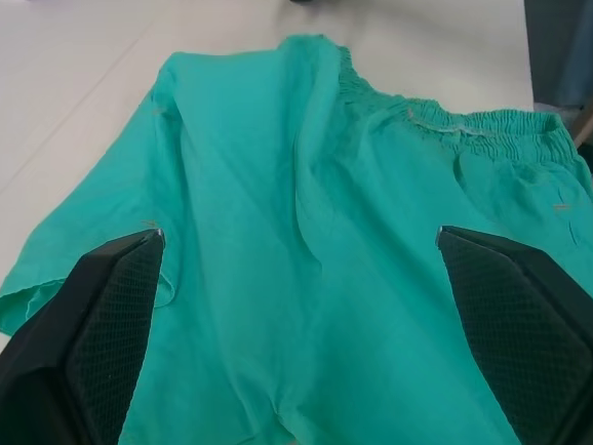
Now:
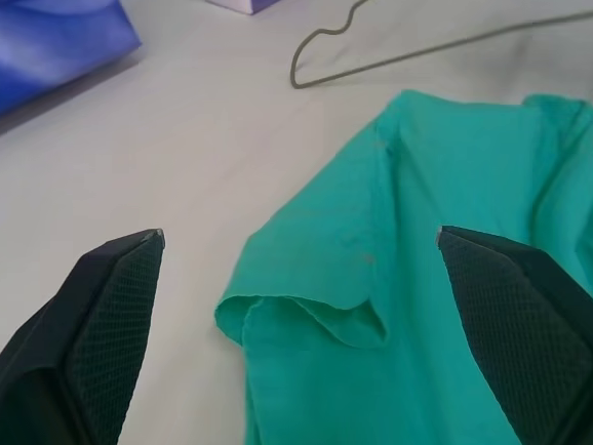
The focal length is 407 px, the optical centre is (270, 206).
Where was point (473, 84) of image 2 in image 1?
[252, 34]
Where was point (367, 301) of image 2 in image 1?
hidden
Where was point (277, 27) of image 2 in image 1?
[58, 8]
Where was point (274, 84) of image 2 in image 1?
[60, 71]
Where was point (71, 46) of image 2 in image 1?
out of view
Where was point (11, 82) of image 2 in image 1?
out of view
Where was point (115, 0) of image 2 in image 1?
out of view
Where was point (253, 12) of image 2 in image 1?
out of view
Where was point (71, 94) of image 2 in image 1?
out of view
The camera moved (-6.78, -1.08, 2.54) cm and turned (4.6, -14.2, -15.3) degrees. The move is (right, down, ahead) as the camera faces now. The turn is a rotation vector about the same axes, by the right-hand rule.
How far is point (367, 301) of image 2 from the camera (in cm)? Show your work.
Match in image 1: hidden, so can't triangulate
Depth ≈ 19.9 cm
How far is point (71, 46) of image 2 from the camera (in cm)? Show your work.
Match in image 1: out of view, so can't triangulate
Depth ≈ 38.0 cm
